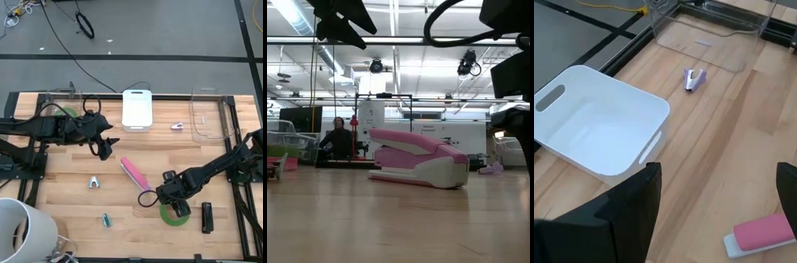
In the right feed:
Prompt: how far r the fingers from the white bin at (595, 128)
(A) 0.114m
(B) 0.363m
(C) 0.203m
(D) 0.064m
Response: (B) 0.363m

